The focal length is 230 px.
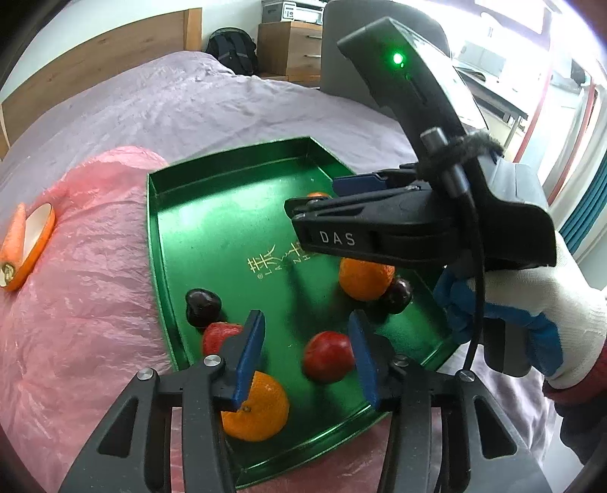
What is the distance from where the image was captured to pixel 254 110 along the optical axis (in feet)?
1.373

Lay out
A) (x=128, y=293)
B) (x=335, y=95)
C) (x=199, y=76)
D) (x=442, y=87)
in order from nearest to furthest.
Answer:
(x=442, y=87) → (x=128, y=293) → (x=335, y=95) → (x=199, y=76)

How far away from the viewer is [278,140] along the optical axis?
27.4 cm

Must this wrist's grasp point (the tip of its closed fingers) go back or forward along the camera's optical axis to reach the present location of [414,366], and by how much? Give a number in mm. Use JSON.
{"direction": "back", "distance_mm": 58}

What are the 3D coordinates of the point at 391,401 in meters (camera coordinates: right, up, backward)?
(0.029, -0.048, -0.063)

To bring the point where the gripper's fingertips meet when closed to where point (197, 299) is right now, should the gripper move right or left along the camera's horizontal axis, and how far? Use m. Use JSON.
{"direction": "left", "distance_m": 0.072}

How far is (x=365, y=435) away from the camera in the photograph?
4.65 inches

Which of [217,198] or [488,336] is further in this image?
[217,198]

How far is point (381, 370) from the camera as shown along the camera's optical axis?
7.5cm

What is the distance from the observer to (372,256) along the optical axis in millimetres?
91

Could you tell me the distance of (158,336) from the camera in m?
0.141

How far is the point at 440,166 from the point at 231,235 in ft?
0.611

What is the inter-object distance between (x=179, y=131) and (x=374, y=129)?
1.237 feet

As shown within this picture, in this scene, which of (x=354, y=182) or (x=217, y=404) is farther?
(x=354, y=182)

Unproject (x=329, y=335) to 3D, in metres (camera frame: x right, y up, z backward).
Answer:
(0.016, -0.049, -0.139)

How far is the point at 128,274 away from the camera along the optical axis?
6.41 inches

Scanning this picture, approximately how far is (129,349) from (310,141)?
0.310m

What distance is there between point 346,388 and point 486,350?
99 millimetres

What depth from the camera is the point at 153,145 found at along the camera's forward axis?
318mm

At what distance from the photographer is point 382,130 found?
0.392m

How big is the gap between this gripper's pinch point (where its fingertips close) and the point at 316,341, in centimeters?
2.1

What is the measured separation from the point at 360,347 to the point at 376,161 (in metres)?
0.291

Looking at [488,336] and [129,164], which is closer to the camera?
[488,336]

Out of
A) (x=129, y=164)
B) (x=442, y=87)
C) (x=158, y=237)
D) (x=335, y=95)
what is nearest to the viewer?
(x=442, y=87)

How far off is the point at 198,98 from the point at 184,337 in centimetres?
66.0

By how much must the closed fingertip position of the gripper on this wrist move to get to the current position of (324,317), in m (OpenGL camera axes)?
(0.015, -0.012, -0.041)

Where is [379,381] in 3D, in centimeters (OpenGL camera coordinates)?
(2.6, -4.4, -7.0)
